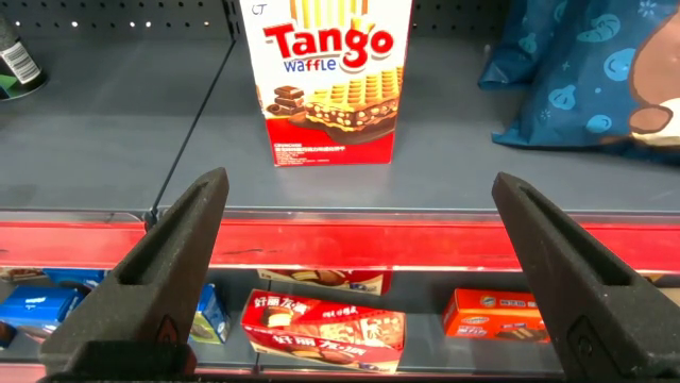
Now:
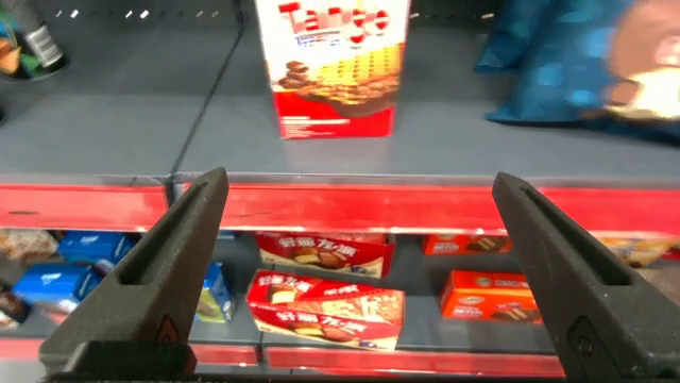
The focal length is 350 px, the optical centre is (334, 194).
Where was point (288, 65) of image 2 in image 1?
[279, 91]
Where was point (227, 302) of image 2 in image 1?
[222, 323]
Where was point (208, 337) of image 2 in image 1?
[203, 359]
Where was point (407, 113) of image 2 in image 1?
[409, 135]
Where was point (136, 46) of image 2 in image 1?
[120, 61]
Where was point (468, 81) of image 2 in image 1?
[472, 98]
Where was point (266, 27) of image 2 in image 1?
[254, 51]
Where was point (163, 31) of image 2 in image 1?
[150, 43]
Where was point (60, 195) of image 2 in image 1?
[31, 232]
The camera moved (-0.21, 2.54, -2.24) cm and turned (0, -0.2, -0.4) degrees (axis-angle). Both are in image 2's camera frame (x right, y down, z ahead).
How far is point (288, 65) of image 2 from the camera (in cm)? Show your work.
In image 1: (279, 91)
Lens distortion: small
Without the rotation = (279, 91) rotated by (0, 0.2, 0.4) degrees = (281, 91)
Disparity in y = 91 − 65 = 26 px
Pixels from centre = 91 − 194 = -103 px
Depth = (focal length × move down − pixels from centre × move ahead) ÷ disparity = (350 × 2.54 − (-103) × (-2.24)) ÷ 26 = (889 − 230.72) ÷ 26 = 658.28 ÷ 26 = 25.3 cm
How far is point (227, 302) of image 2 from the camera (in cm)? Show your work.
In image 1: (222, 323)
Lens distortion: small
Without the rotation = (222, 323) rotated by (0, 0.2, 0.4) degrees = (222, 322)
Disparity in y = 322 − 302 = 20 px
Pixels from centre = 322 − 194 = 128 px
Depth = (focal length × move down − pixels from centre × move ahead) ÷ disparity = (350 × 2.54 − 128 × (-2.24)) ÷ 20 = (889 − (-286.72)) ÷ 20 = 1175.72 ÷ 20 = 58.8 cm
